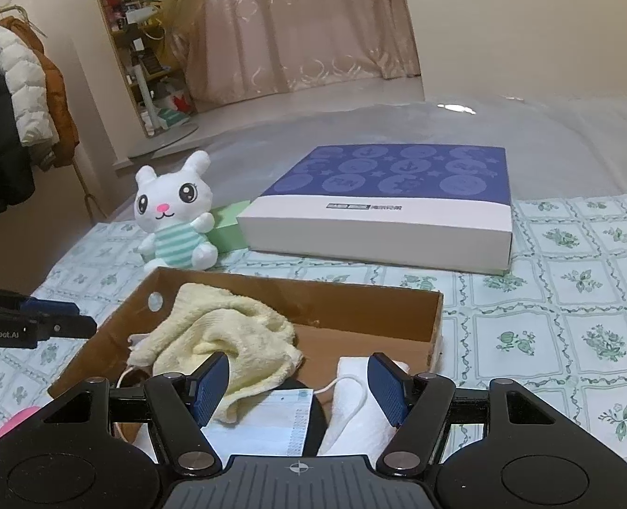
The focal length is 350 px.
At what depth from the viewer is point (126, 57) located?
1.480m

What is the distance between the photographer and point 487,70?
3.037 ft

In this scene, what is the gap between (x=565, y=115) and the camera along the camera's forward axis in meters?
0.750

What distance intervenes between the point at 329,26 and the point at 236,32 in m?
0.556

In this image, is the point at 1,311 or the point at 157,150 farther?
the point at 157,150

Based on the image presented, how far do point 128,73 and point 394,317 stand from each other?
1.931 metres

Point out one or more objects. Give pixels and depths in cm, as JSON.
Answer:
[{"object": "folded white cloth", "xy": [360, 401], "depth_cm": 24.6}, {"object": "face mask", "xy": [262, 425], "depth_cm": 25.6}, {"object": "white plush bunny", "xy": [175, 214], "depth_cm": 45.8}, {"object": "pale yellow towel", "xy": [224, 326], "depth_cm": 29.5}, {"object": "open brown cardboard box", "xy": [346, 312], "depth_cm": 32.4}]

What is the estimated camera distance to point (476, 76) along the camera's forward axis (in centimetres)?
95.3

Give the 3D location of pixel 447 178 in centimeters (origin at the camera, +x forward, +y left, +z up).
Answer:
(44.0, -17.9, 10.3)

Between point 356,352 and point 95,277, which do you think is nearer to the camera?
point 356,352

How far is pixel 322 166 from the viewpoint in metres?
0.568

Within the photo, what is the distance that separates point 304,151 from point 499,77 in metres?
0.723

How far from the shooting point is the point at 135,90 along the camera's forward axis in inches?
62.70

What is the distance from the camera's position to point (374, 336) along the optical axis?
1.071 ft

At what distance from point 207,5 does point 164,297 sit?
2.005 metres

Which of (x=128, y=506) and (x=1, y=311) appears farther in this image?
(x=1, y=311)

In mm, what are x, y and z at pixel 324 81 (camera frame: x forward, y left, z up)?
(1799, -70, 970)

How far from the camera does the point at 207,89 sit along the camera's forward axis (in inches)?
77.15
